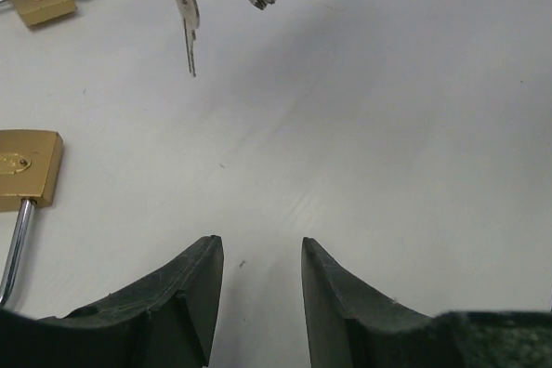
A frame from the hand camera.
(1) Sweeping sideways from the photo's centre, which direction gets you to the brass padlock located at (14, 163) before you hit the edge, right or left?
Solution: Left.
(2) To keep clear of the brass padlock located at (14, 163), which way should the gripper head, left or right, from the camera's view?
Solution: Right.
